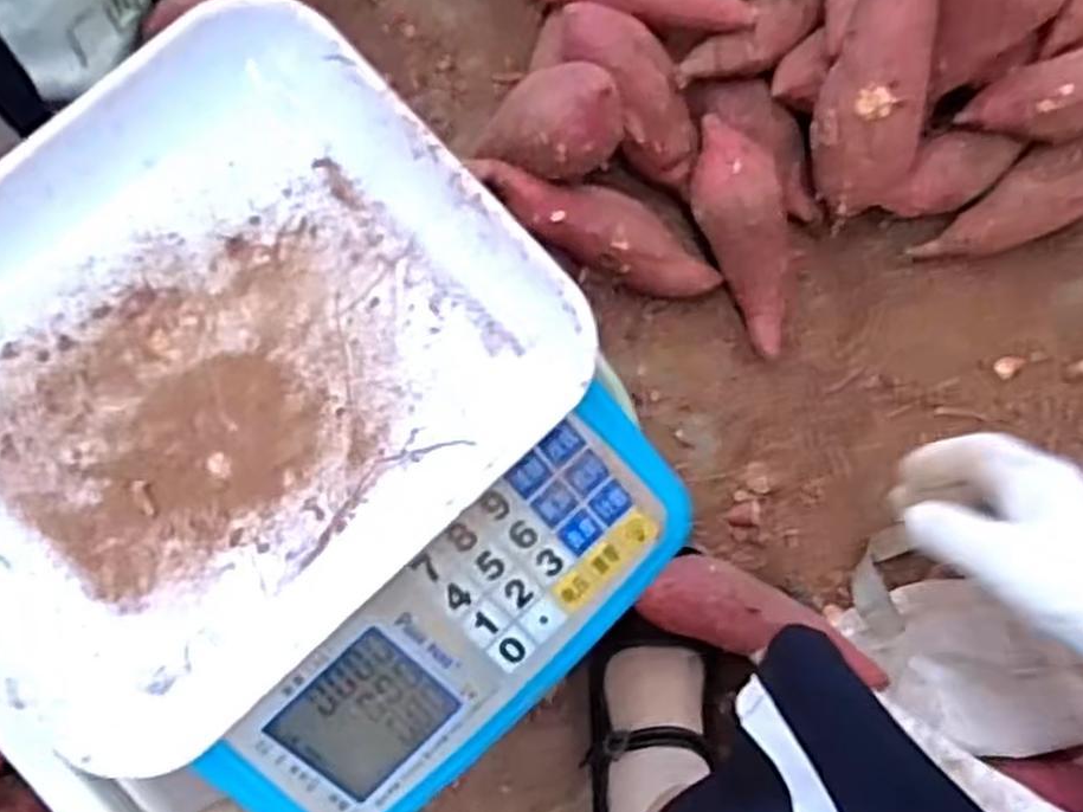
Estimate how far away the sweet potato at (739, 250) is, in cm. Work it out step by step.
Edge pixels: (714, 114), (775, 359)
Real size: about 18.4 cm
Size in pixels = sqrt((775 - 714)^2 + (359 - 114)^2) = 252 px
Focal length: about 930 px
Distance from the camera = focal length * real size / size in pixels = 930 * 18.4 / 252 = 67.9 cm
